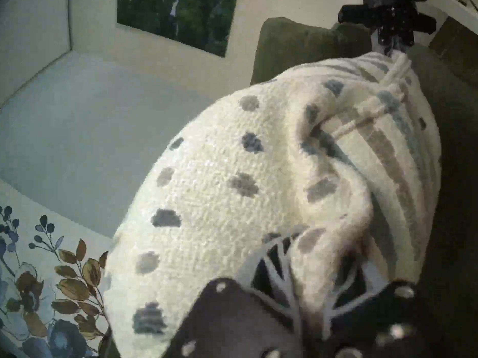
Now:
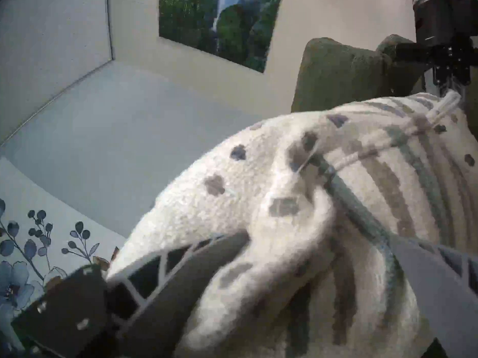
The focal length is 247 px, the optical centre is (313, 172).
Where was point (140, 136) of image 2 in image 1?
[99, 125]
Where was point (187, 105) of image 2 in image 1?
[146, 92]
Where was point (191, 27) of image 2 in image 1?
[150, 12]
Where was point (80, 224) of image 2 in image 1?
[44, 217]
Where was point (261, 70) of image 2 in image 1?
[222, 54]
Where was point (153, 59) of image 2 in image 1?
[111, 46]
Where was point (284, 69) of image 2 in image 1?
[245, 53]
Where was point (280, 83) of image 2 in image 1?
[242, 67]
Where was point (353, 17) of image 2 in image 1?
[313, 1]
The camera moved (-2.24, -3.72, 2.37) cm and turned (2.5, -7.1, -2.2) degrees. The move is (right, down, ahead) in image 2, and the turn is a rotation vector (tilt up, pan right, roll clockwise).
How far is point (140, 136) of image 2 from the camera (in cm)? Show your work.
Same point in image 1: (99, 125)
Lens distortion: too large to triangulate
Depth by eye ≈ 135.9 cm
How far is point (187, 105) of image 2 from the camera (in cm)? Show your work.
Same point in image 1: (146, 92)
Lens distortion: too large to triangulate
Depth by eye ≈ 166.4 cm
